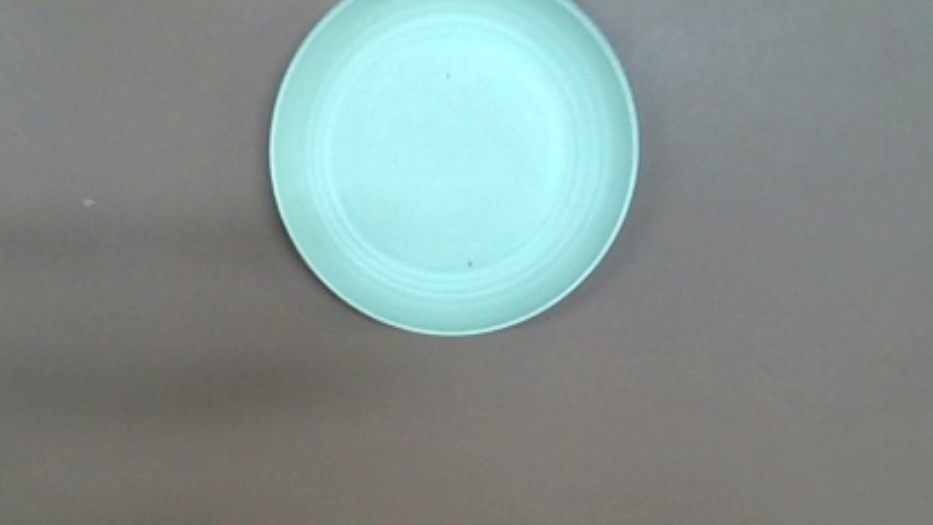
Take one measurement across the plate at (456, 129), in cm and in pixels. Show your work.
Real span ≈ 22.6 cm
Edges: (270, 149), (638, 149)
Span in the image = 638 - 270 = 368 px
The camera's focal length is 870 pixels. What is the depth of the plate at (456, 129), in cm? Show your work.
Depth = focal length × real span / span in the image = 870 × 22.6 / 368 = 53.4 cm
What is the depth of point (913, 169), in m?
0.548
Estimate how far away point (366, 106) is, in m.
0.540
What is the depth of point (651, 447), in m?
0.590
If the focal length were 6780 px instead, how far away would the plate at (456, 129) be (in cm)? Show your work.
Depth = focal length × real span / span in the image = 6780 × 22.6 / 368 = 416.4 cm
